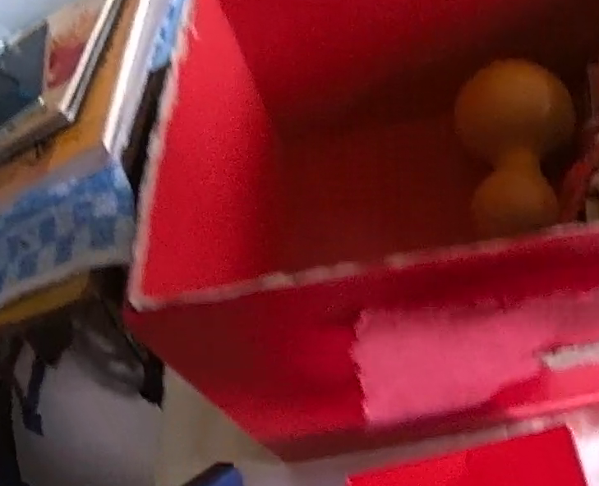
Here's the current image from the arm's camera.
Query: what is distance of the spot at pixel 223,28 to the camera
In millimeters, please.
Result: ~266 mm
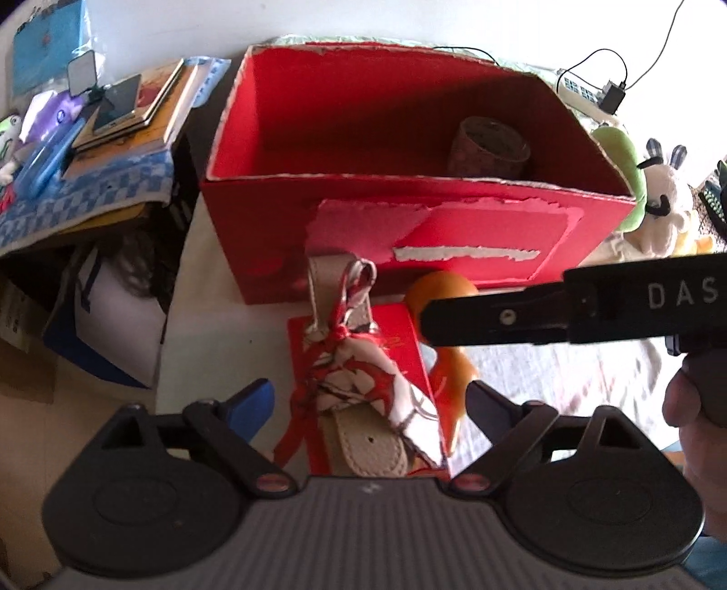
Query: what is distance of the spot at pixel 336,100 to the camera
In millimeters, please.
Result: ~294 mm
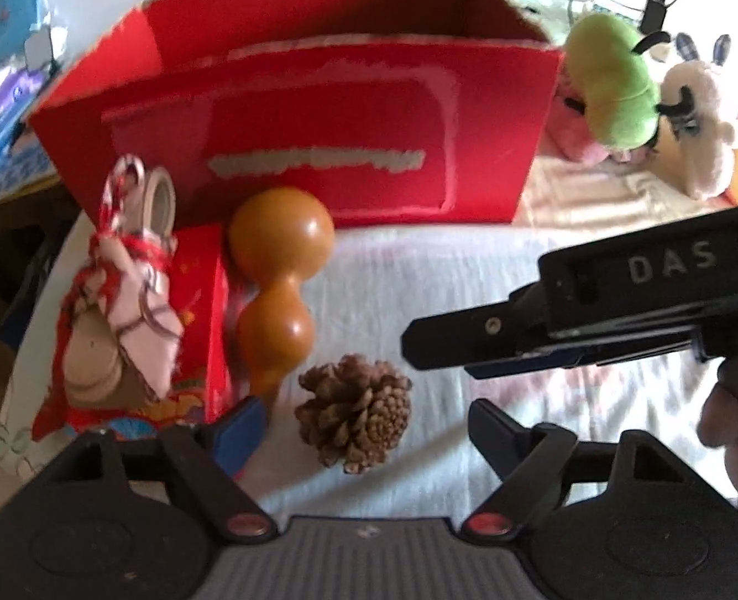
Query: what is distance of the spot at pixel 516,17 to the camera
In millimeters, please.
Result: ~202 mm
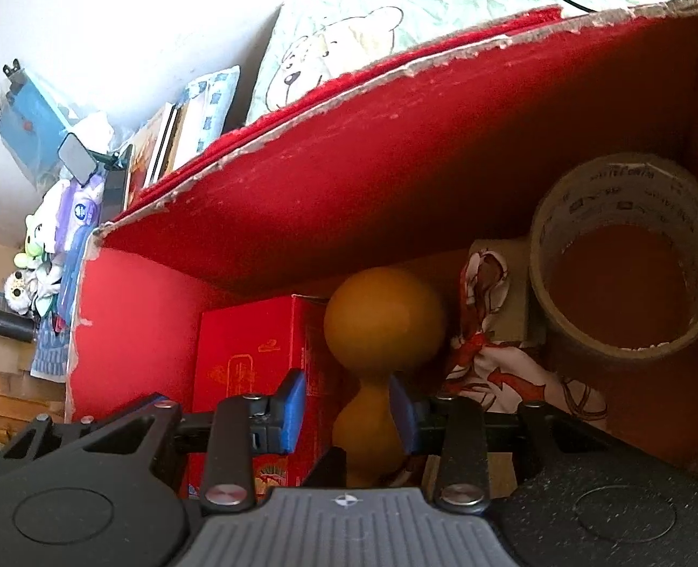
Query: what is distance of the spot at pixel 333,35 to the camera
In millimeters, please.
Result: ~327 mm
